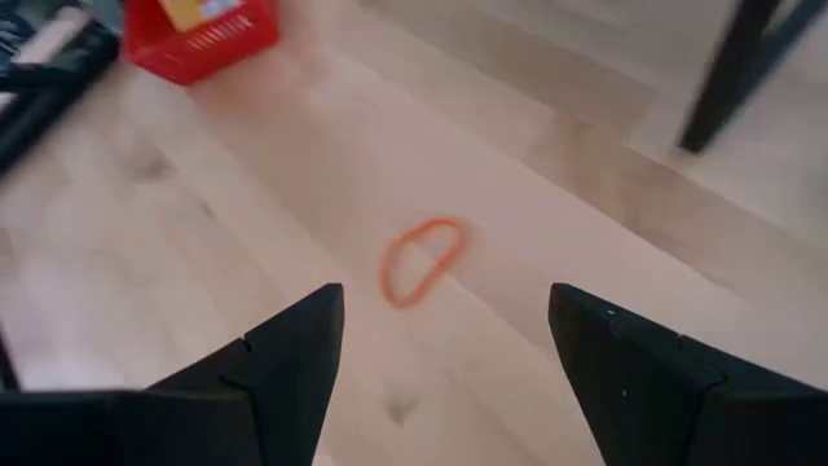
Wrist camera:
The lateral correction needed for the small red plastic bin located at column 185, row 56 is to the left.
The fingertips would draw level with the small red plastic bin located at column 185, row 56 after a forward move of 13.8 inches.
